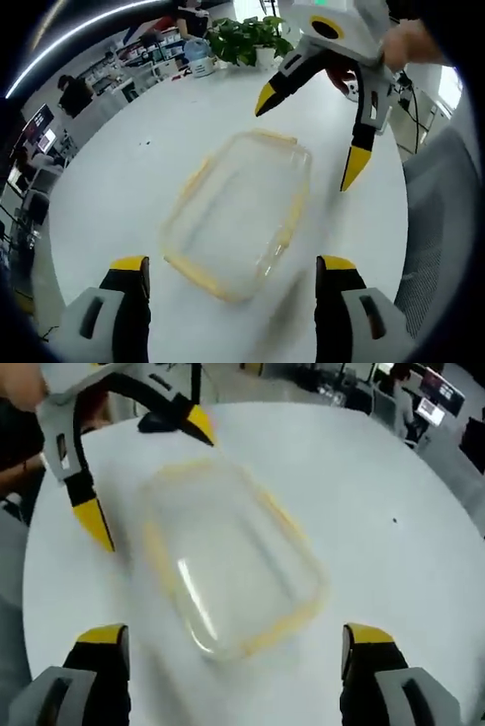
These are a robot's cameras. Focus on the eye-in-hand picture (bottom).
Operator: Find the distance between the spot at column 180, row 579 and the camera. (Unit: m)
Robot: approximately 0.209 m
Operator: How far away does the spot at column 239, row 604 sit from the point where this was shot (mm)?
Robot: approximately 203 mm
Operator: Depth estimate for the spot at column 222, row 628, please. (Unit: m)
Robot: approximately 0.188 m
